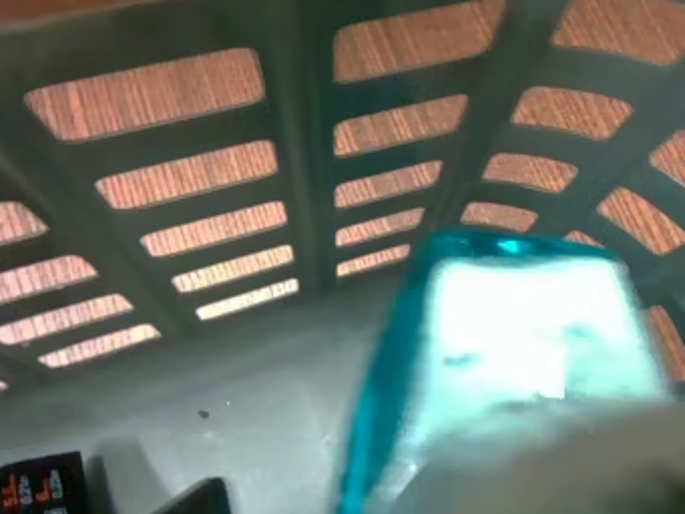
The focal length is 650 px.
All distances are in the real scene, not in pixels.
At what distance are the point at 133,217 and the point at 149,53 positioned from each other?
0.138 ft

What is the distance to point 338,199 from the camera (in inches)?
5.22

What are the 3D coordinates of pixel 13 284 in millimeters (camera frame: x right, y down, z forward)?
(-56, 5, 124)

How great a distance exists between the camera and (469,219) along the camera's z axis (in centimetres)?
16.0

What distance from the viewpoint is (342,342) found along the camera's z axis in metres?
0.196

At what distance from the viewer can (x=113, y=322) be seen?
0.514ft

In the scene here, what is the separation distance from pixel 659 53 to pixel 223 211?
0.079 metres

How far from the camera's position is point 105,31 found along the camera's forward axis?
0.243 ft

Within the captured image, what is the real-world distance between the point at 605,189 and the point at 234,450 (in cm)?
12.3

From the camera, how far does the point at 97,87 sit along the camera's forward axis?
82mm

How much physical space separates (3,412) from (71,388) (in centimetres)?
1.6

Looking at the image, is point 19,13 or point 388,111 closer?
point 19,13

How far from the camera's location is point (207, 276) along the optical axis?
149 millimetres

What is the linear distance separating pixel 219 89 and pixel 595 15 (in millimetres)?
53

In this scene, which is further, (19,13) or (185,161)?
(185,161)

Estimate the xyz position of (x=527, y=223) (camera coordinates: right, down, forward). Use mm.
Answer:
(46, -8, 157)

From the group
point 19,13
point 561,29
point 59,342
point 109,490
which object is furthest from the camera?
point 109,490

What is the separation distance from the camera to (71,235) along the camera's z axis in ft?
0.374

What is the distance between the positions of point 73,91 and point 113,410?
0.125 m

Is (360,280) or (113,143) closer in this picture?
(113,143)

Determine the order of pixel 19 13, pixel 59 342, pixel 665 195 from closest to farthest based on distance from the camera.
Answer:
pixel 19 13 → pixel 665 195 → pixel 59 342

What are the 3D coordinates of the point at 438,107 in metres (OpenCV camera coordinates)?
(0.016, -0.025, 0.109)

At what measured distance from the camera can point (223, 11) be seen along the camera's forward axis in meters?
0.076
